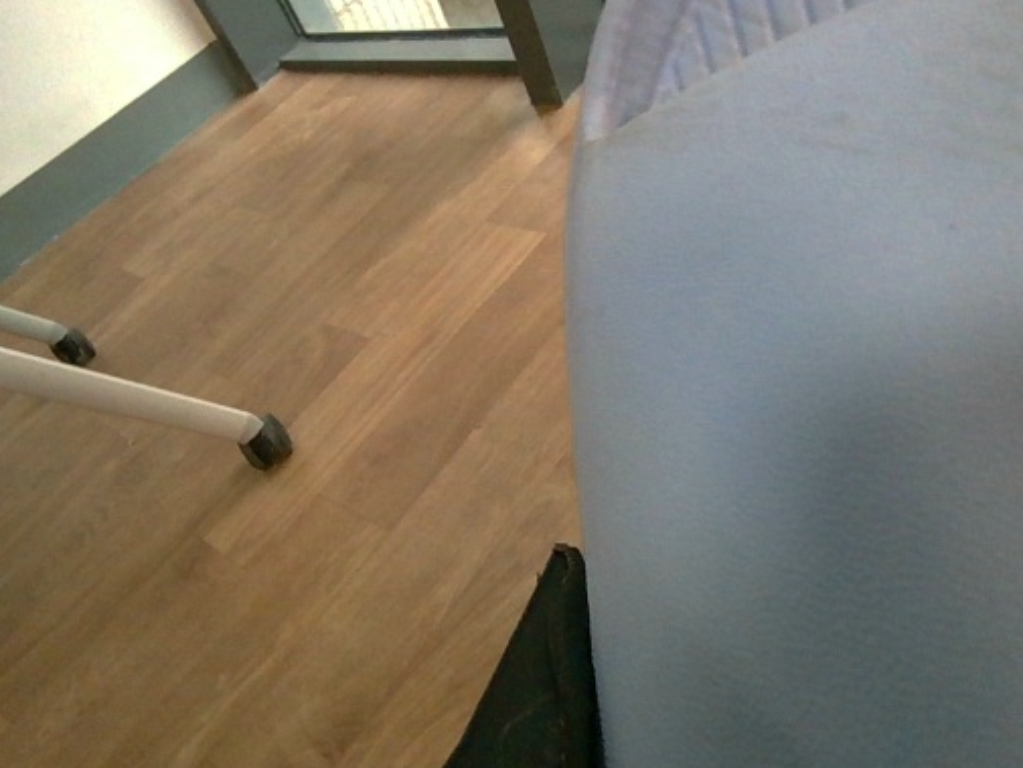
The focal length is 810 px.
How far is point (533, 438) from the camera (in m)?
0.770
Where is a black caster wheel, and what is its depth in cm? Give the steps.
Location: (270, 448)
Edges: (250, 463), (284, 428)
Apparent size = √((284 - 250)² + (463 - 428)²) = 49 px
Physical size ≈ 5.0 cm
Depth = focal length × physical size / apparent size = 810 × 5.0 / 49 = 82.7 cm
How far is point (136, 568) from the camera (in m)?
0.840
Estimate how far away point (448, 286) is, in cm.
99.6
